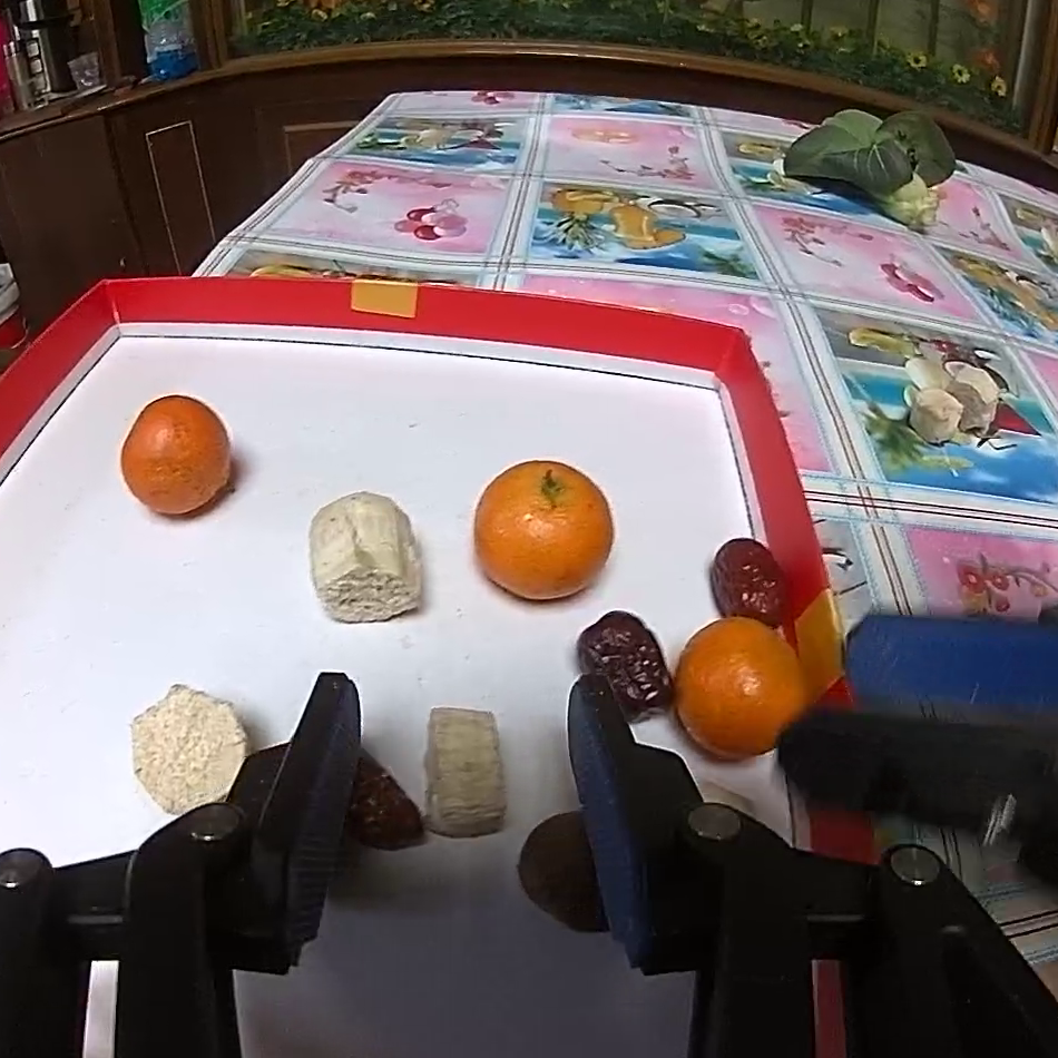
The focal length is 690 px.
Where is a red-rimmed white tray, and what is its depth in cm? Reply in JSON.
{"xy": [443, 1038], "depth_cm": 9.9}
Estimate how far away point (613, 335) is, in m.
0.235
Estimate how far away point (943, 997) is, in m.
0.042
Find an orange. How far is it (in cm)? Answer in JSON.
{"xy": [541, 530], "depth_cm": 15.3}
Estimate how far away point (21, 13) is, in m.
1.028
